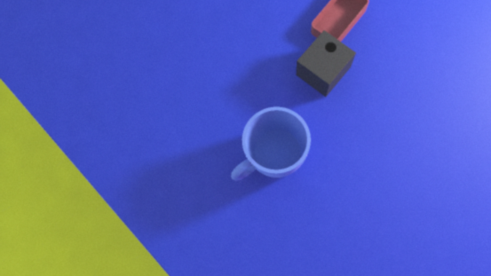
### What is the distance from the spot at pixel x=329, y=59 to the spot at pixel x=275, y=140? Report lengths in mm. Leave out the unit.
132

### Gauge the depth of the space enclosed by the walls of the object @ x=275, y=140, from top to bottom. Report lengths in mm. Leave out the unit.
66

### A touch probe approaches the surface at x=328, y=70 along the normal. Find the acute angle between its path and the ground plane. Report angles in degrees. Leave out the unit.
90

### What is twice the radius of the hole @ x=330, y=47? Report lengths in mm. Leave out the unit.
16

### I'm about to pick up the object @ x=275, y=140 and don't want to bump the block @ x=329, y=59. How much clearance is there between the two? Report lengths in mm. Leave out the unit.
65

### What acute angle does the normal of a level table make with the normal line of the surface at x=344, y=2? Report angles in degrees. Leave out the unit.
0

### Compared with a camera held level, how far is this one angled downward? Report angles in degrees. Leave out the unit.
74

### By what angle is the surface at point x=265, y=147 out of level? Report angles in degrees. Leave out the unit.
0

